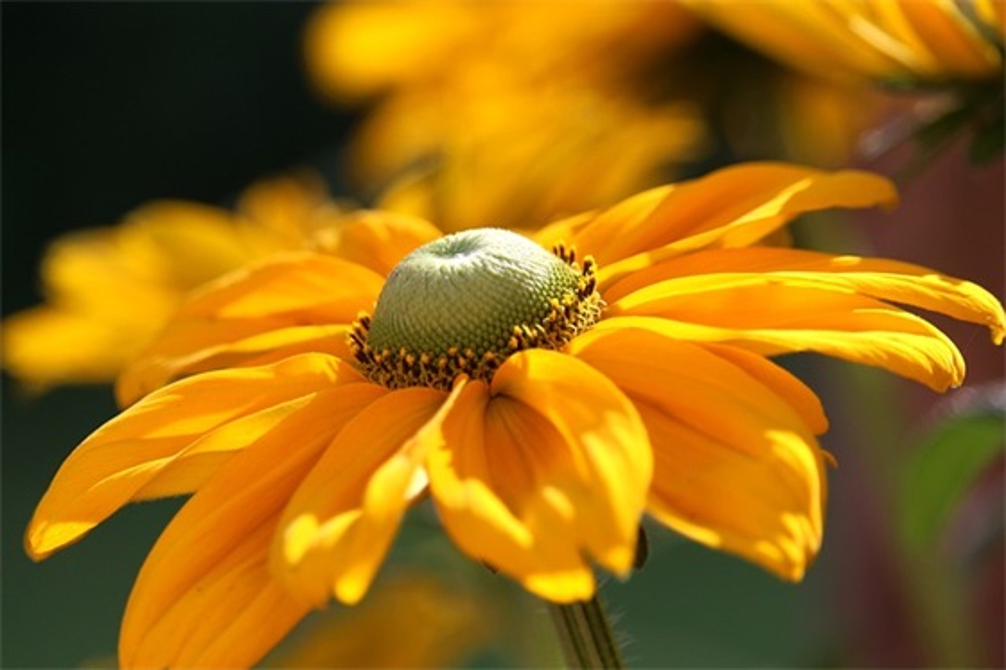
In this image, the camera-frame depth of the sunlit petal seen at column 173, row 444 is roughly 238 mm.
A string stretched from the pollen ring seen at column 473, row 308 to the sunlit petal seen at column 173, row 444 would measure 30 mm.
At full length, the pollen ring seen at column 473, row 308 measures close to 23 mm.
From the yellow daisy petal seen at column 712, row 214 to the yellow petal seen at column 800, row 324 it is 36 mm.
